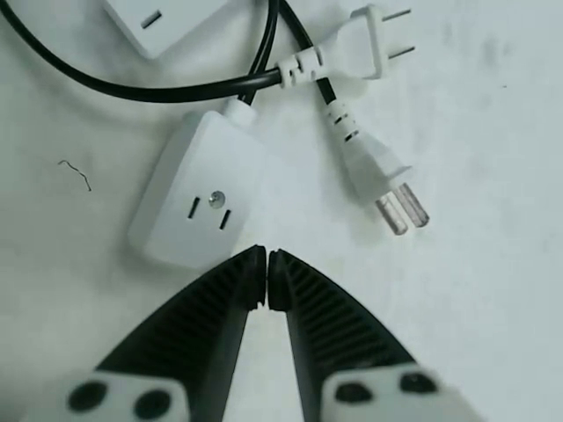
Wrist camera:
point (115, 91) depth from viewpoint	0.127 m
point (290, 152) depth from viewpoint	0.145 m
point (500, 57) depth from viewpoint	0.151 m
point (430, 139) depth from viewpoint	0.151 m
point (400, 396) depth from viewpoint	0.073 m
